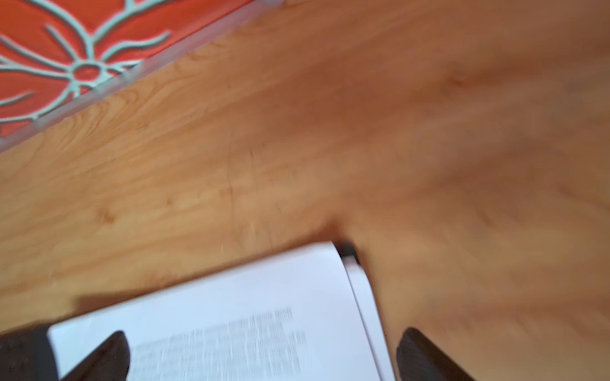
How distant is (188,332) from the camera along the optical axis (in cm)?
17.3

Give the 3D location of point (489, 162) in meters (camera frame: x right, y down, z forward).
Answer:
(0.090, -0.013, 0.153)

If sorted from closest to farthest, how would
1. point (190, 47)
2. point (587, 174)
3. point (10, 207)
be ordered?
point (587, 174), point (190, 47), point (10, 207)

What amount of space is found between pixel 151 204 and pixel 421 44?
19.5 centimetres

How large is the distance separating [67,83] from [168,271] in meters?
0.182

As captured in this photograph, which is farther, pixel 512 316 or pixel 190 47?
pixel 190 47

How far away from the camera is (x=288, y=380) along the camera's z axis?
0.159 meters

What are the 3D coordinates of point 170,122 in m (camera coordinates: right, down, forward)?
(-0.099, -0.047, 0.191)

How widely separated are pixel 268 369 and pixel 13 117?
0.309 meters

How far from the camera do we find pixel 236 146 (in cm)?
18.0

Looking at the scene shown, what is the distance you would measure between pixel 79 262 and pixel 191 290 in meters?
0.106

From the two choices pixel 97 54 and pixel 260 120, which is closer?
pixel 260 120

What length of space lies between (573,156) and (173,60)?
0.238 metres

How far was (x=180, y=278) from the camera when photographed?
180mm

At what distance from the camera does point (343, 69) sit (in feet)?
0.559

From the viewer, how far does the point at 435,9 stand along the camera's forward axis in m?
0.163

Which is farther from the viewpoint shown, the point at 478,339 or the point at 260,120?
the point at 260,120

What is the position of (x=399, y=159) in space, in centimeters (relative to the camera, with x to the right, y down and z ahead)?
(5.0, -1.6, 16.1)

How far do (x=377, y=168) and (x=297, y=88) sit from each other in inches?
2.63

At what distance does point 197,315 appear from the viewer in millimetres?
172

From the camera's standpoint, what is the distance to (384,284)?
15.7 cm

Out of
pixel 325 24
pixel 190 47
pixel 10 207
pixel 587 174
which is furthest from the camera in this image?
pixel 10 207

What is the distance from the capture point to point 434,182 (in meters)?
0.157
